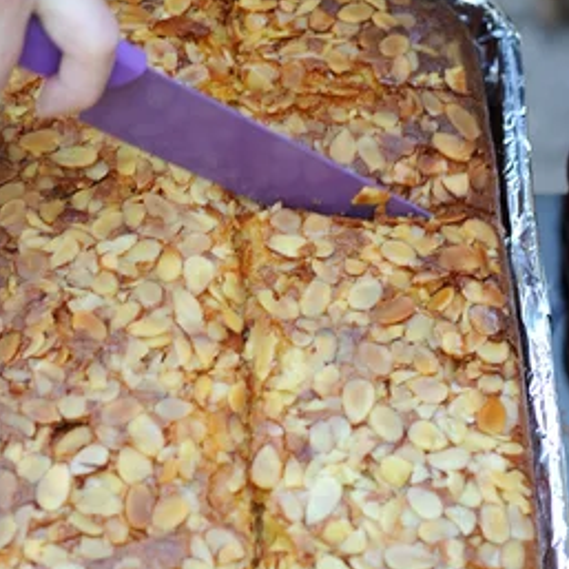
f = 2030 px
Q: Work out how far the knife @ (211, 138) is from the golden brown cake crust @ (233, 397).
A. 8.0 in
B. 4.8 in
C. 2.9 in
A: B. 4.8 in
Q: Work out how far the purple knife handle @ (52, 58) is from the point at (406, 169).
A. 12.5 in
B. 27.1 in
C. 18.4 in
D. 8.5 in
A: D. 8.5 in
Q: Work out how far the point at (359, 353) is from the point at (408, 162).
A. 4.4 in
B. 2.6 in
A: A. 4.4 in
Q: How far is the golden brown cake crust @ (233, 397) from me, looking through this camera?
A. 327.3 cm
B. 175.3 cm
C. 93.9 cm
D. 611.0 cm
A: C. 93.9 cm
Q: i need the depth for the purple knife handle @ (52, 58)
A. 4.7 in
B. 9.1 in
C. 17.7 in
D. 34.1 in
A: D. 34.1 in
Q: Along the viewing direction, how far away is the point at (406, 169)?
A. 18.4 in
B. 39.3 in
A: B. 39.3 in
